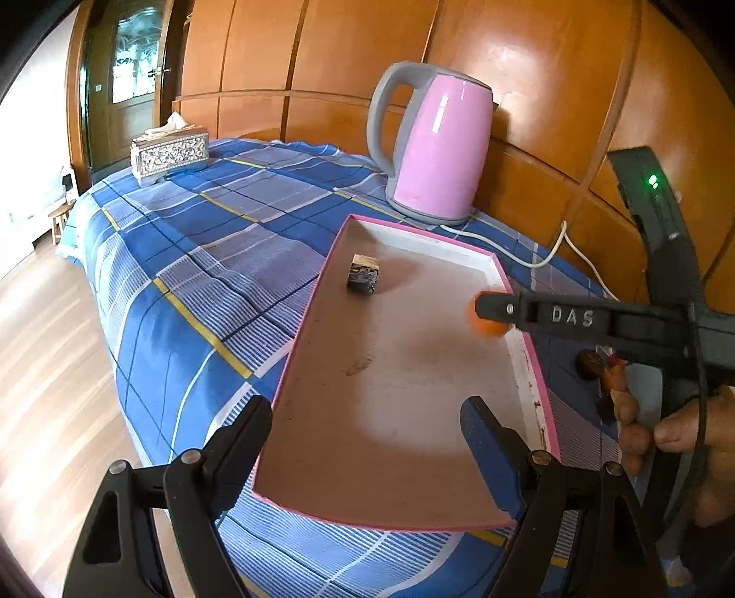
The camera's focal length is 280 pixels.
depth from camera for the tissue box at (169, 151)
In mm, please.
around 382 mm

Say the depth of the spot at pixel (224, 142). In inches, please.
around 25.0 in

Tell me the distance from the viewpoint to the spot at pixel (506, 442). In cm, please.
around 7.8 cm

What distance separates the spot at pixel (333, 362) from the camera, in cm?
around 20.1 cm

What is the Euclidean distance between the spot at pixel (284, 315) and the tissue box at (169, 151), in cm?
around 48.2 cm

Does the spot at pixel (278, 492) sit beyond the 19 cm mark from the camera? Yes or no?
no

